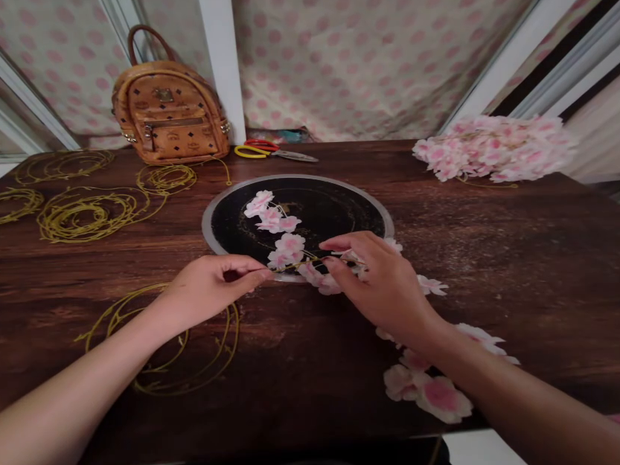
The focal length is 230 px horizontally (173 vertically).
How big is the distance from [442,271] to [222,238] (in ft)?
1.052

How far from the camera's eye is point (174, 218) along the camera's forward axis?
0.363 meters

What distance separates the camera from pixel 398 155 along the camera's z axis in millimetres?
614

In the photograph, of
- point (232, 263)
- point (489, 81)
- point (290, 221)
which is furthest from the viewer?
point (489, 81)

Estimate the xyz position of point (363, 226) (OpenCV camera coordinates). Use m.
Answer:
(0.085, -0.012, 0.404)

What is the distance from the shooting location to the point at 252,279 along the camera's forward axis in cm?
23.9

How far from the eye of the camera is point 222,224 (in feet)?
1.198

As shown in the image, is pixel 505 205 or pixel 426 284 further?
pixel 505 205

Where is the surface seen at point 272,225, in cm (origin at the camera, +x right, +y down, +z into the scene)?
(-6.0, -1.5, 35.4)

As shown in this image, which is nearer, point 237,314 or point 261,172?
point 237,314

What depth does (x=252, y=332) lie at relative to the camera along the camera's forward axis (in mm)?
251

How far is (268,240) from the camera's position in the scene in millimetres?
352

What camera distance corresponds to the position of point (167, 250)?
312mm

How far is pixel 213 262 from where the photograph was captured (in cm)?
22.1

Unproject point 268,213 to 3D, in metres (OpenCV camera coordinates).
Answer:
(-0.070, -0.040, 0.376)

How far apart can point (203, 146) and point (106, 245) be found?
1.033 feet

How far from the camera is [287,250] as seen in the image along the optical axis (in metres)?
0.300

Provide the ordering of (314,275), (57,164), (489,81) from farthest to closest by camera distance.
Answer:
(489,81) > (57,164) > (314,275)

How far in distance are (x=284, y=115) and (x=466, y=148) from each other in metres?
0.423

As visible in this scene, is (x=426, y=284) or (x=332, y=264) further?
(x=426, y=284)

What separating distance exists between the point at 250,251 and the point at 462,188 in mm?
450

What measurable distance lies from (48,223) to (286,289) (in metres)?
0.406

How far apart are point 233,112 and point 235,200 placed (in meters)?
0.294
